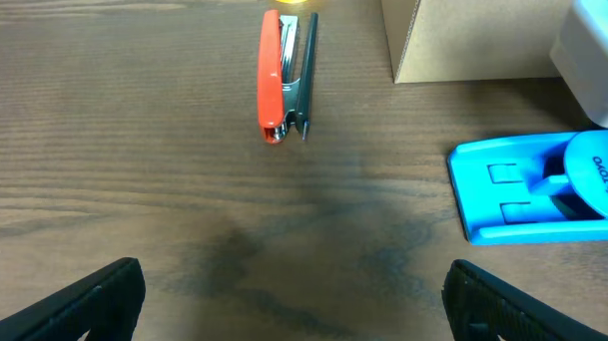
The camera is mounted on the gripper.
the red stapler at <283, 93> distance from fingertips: 13 centimetres
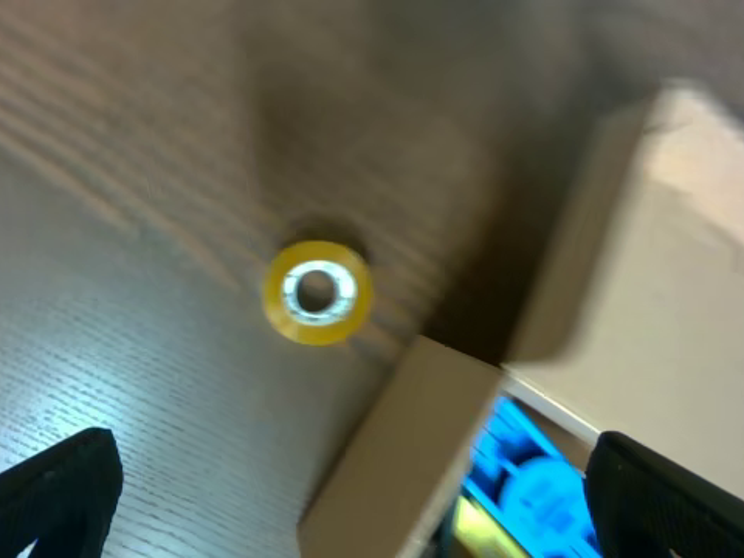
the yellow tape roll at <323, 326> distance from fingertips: 18 centimetres
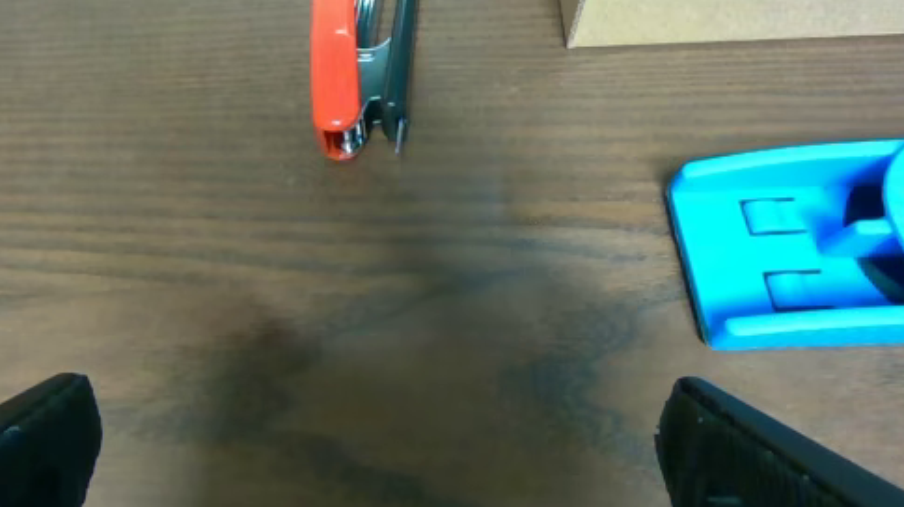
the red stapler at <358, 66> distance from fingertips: 13 centimetres
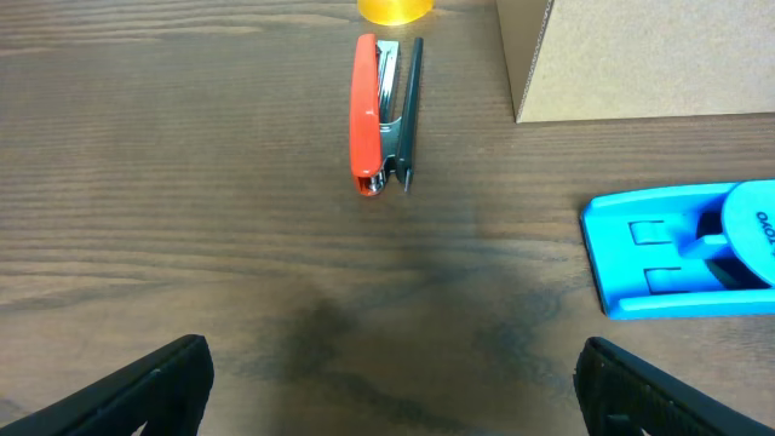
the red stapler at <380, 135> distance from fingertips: 13 centimetres
